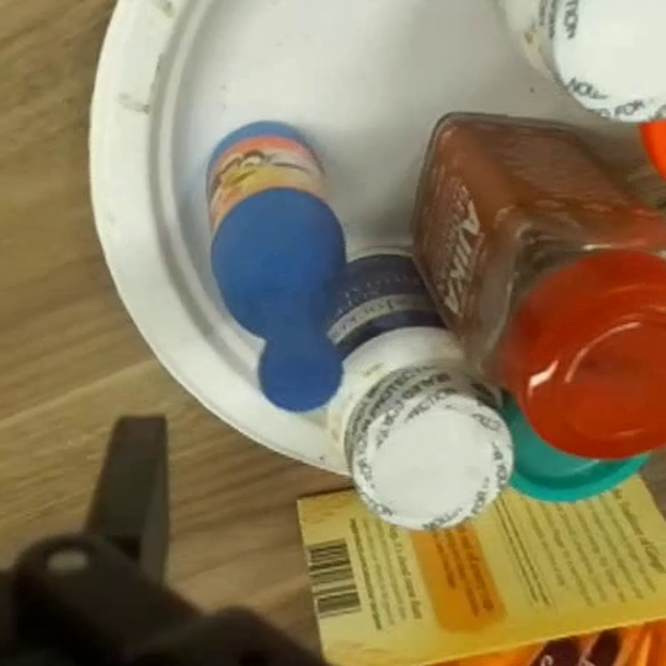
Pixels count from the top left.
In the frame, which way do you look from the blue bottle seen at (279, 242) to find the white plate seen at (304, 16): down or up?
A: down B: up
B
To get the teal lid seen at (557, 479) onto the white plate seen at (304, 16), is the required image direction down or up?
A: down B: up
B
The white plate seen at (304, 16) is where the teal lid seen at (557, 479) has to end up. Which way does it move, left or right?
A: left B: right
A
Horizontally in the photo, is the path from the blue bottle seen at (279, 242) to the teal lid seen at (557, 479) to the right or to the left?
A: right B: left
A
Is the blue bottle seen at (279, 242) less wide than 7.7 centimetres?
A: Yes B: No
A
